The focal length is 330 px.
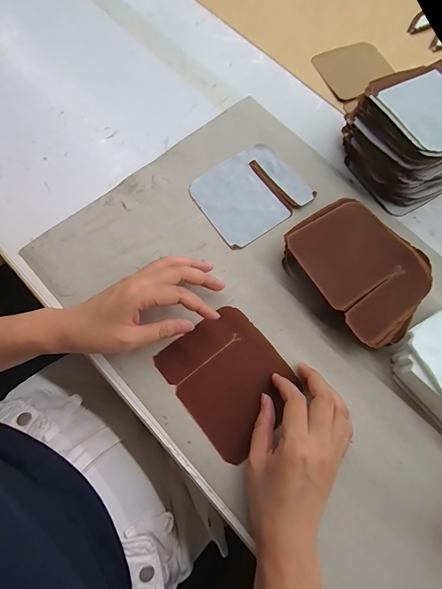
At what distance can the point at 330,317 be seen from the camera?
36.4 centimetres

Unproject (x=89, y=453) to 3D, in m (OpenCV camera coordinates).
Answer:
(-0.144, 0.173, 0.357)

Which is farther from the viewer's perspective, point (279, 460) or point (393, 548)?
point (393, 548)

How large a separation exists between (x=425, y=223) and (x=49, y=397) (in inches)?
20.23

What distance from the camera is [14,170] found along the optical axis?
39.8 cm

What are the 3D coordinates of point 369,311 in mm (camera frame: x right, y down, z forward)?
(149, 17, 329)

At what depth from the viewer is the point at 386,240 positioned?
35.4cm

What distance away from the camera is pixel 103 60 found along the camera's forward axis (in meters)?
0.459

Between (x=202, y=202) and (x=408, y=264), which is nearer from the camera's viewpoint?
(x=408, y=264)

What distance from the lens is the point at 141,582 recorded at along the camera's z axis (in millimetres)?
332

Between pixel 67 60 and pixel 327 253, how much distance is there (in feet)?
1.447

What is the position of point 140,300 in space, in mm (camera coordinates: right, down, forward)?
(-73, 5, 295)

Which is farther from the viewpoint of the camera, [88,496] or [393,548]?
[88,496]

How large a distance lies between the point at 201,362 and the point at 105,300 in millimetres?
116

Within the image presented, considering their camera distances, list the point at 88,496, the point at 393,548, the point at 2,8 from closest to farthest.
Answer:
1. the point at 393,548
2. the point at 88,496
3. the point at 2,8

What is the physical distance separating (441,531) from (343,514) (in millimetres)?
94

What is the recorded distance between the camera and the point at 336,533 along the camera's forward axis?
300 millimetres

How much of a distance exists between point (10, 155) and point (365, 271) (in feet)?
1.462

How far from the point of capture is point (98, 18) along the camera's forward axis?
0.483 m

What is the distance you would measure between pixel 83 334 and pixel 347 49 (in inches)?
21.55

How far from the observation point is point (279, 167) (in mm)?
419

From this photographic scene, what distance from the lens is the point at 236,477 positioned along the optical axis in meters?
0.309

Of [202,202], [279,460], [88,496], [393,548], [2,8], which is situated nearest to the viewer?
[279,460]
